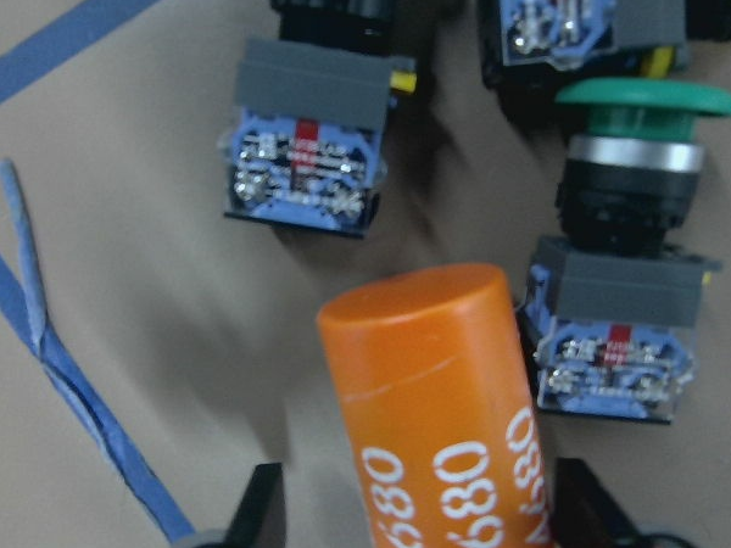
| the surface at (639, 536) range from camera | 11 cm. |
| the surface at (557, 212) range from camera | 15 cm. |
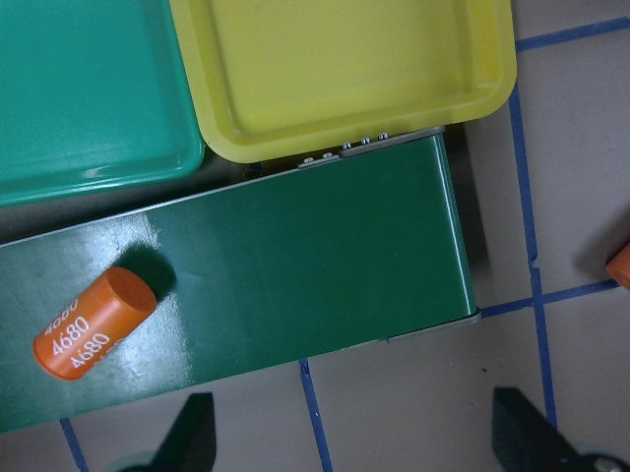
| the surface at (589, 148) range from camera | 42 cm. |
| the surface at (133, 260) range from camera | 35 cm. |
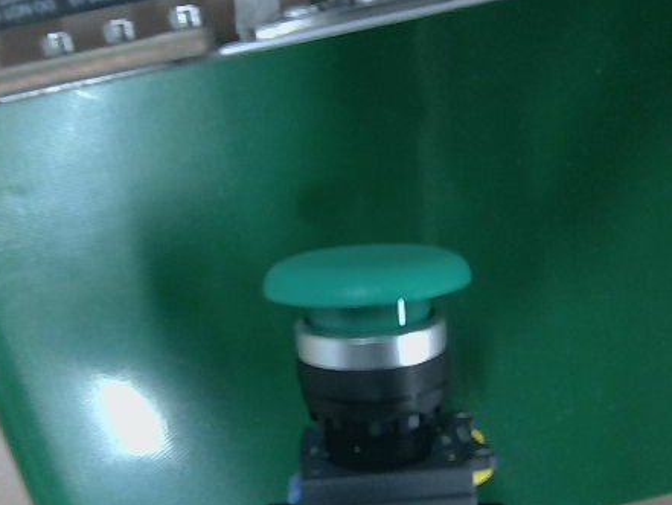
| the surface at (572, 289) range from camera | 18 cm. |
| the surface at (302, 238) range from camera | 17 cm. |
